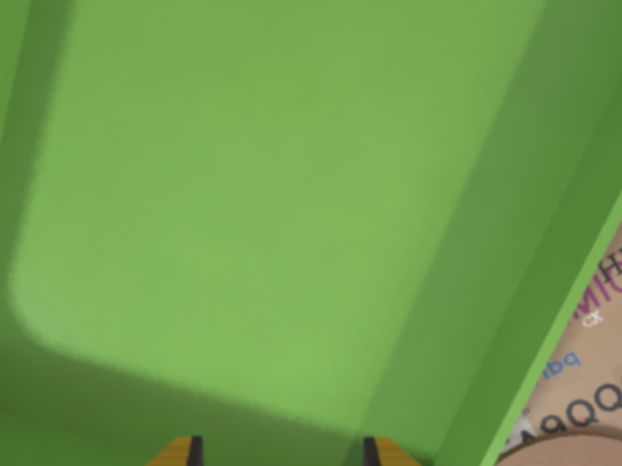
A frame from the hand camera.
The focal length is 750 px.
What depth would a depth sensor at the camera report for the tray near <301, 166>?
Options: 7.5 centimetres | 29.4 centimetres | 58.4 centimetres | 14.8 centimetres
29.4 centimetres
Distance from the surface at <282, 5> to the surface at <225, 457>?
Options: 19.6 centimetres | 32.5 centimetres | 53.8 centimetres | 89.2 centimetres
19.6 centimetres
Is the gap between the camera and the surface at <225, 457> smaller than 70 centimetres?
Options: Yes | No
Yes
